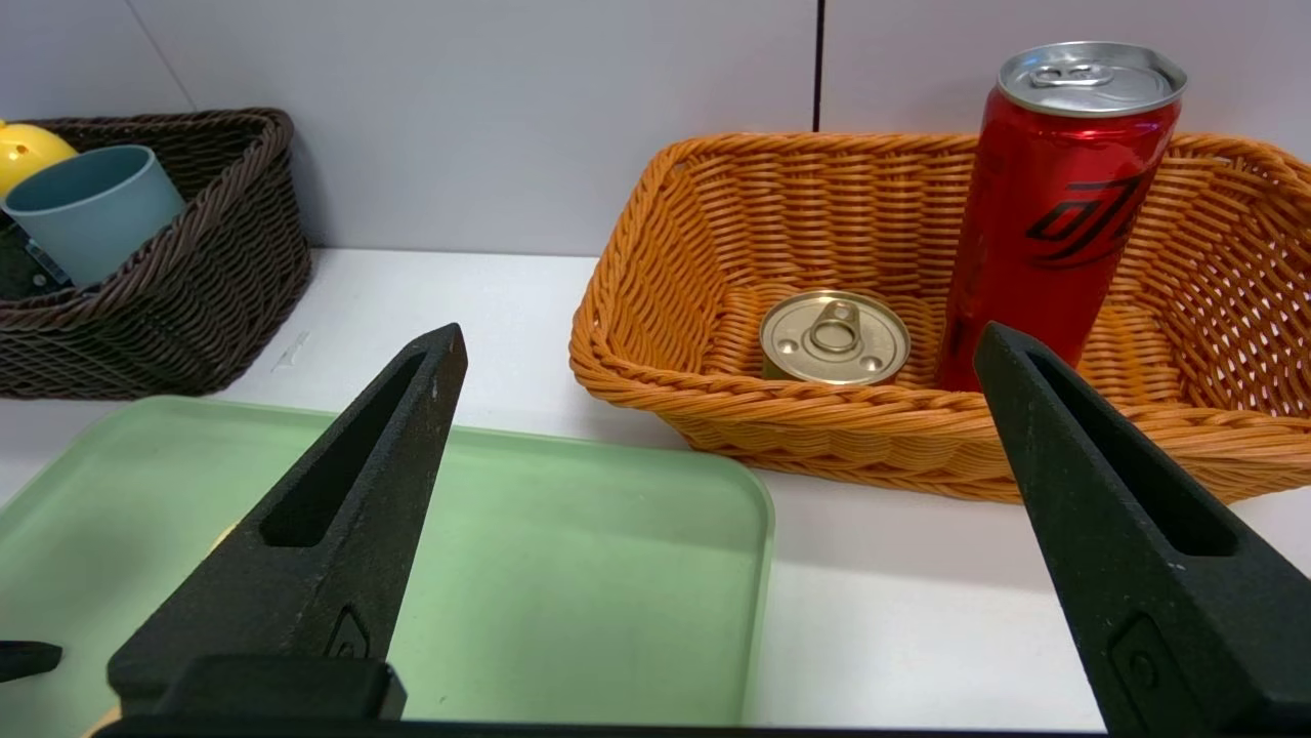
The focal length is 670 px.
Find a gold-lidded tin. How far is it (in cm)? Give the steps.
Location: (835, 336)
Edges: (760, 331), (909, 344)
Span in pixels = sqrt((909 - 760)**2 + (344 - 331)**2) = 150 px
True span ~ 6.6 cm
Depth = focal length * true span / span in pixels = 670 * 6.6 / 150 = 29.5 cm
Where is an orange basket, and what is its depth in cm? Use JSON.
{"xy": [771, 216], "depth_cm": 37.2}
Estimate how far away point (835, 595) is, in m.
0.26
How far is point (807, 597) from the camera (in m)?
0.27
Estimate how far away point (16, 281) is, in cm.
45.4
